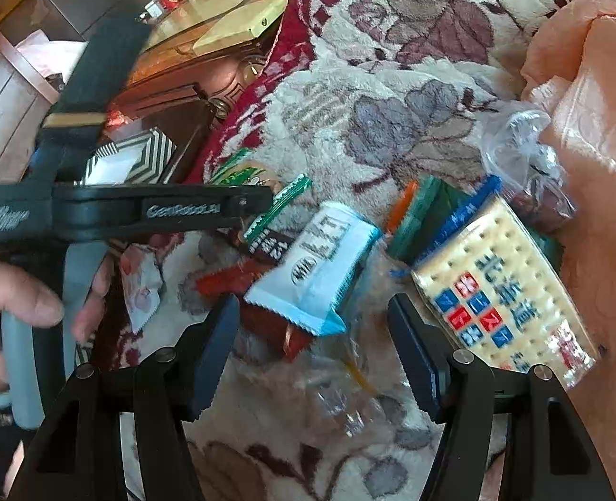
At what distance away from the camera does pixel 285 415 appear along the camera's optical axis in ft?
0.516

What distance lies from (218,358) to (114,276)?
23.2cm

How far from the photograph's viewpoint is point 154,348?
0.213 meters

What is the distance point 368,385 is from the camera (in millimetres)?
123

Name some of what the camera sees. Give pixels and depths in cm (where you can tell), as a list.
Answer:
- cracker pack (501,294): 10.5 cm
- flowered blanket (411,76): 22.2 cm
- red wrapper (269,323): 14.8 cm
- bun packet (245,175): 21.2 cm
- clear plastic bag (340,389)
- small pink packet (141,289): 21.3 cm

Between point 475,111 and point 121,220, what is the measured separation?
257 millimetres

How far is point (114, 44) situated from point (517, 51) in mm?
338

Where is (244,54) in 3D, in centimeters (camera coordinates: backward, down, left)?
(-46.4, -37.5, 12.5)

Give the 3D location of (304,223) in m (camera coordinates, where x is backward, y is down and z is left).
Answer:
(-0.203, -0.019, 0.002)

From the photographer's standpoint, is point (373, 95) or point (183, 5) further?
point (183, 5)

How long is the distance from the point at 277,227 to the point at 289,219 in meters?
0.010

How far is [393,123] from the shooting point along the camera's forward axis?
213 mm

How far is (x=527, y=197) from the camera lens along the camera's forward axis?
11.8cm

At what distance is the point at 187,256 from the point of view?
0.231m

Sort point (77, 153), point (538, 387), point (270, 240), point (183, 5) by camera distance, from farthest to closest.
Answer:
1. point (183, 5)
2. point (270, 240)
3. point (77, 153)
4. point (538, 387)

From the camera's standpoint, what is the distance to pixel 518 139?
0.385 feet

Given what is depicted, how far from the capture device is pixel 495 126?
12.1cm

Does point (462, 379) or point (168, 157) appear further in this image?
point (168, 157)
